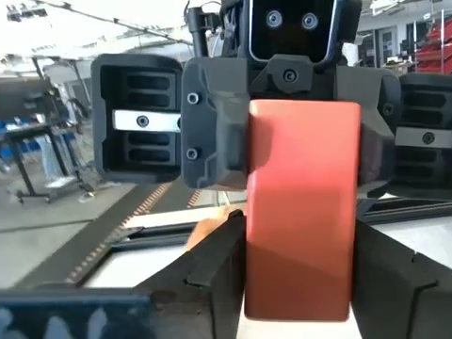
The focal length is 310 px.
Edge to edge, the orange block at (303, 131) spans 30 millimetres.
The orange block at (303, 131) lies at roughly 86 millimetres from the camera.
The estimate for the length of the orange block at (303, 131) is 64 millimetres.
